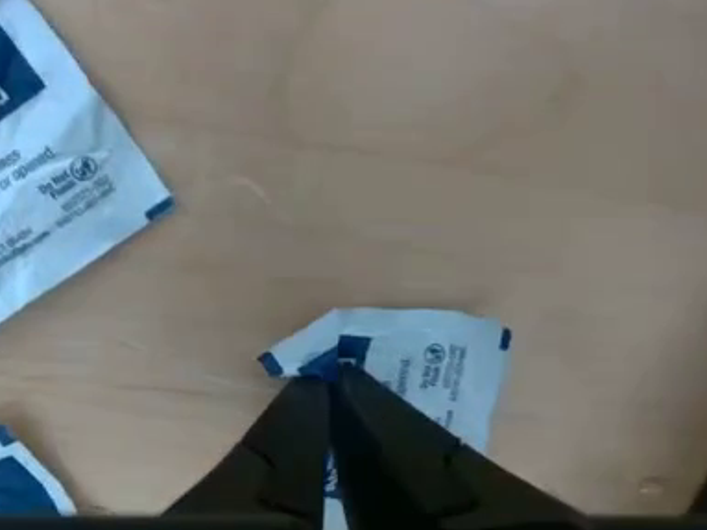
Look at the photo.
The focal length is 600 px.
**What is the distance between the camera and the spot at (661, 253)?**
approximately 10.6cm

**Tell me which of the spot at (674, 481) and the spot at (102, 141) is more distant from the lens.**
the spot at (674, 481)

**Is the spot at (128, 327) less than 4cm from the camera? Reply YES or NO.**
NO

